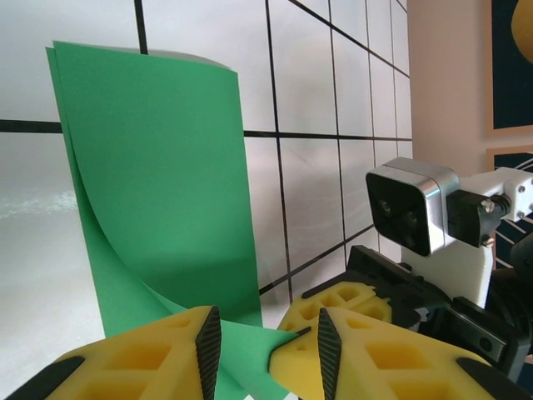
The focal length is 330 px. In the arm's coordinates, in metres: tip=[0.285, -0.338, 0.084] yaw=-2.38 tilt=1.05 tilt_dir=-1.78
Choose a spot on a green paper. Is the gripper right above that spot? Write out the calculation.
Green paper: at (134, 299)
Spot straight below the gripper: (123, 288)
Offset right in the picture ≈ 0.005 m
Offset up in the picture ≈ -0.005 m
Picture right, in the arm's axes = (cos(yaw), sin(yaw)) = (cos(-2.38), sin(-2.38)) = (-0.724, -0.690)
Picture up, in the arm's axes = (-sin(yaw), cos(yaw)) = (0.690, -0.724)
Move = offset right × picture right + offset up × picture up = 0.005 × (-0.724, -0.690) + (-0.005) × (0.690, -0.724) = (-0.007, 0.000) m
Goal = tip + move = (0.285, -0.338) + (-0.007, 0.000) = (0.278, -0.338) m
Distance to move = √((-0.007)² + 0.000²) = 0.007 m
Lined up (within 0.02 m)? 0.007 < 0.02, so yes
